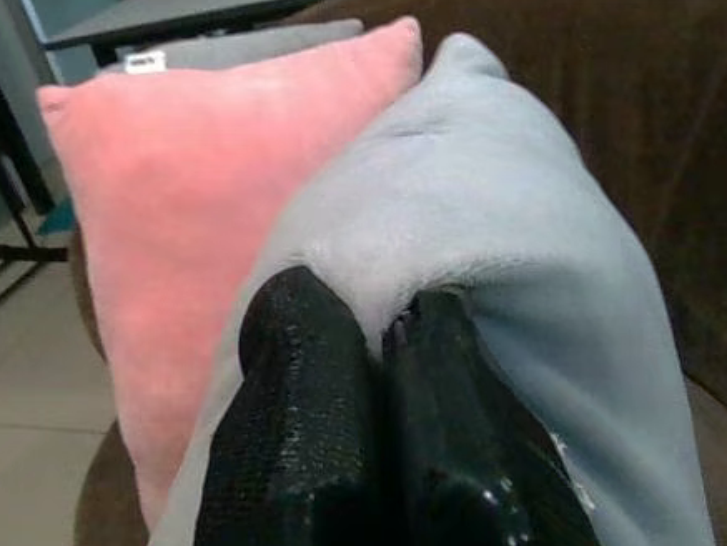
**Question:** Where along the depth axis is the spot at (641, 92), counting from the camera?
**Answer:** ~61.4 centimetres

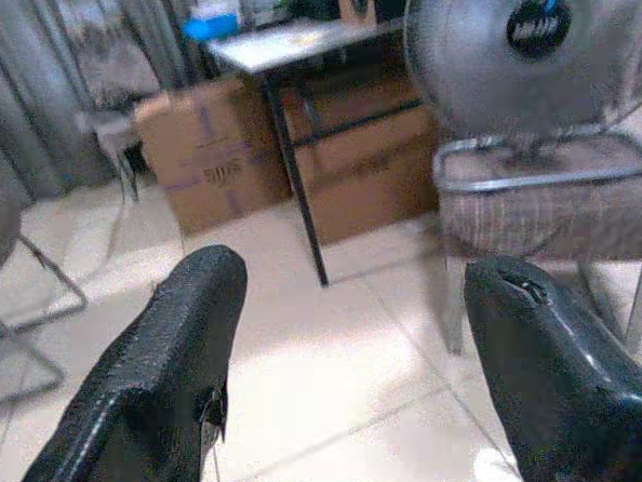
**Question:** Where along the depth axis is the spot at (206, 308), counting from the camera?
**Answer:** ~7.6 centimetres

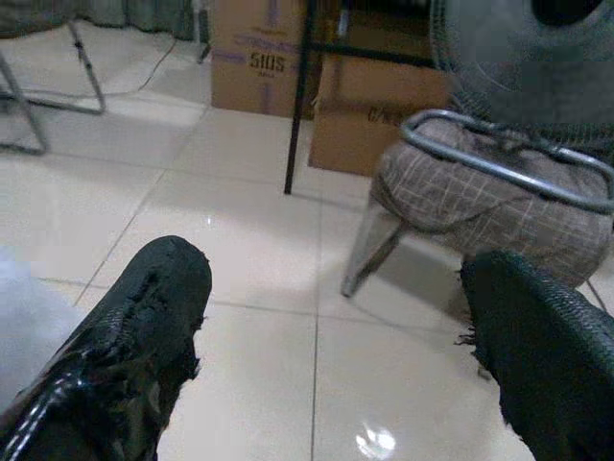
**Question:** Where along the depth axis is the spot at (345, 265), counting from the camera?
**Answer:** ~105.3 centimetres

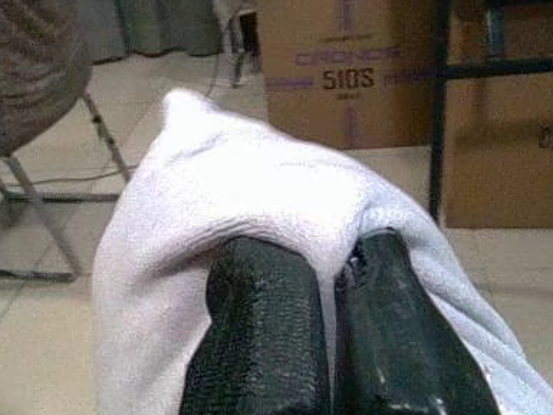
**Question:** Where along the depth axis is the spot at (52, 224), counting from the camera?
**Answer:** ~130.6 centimetres

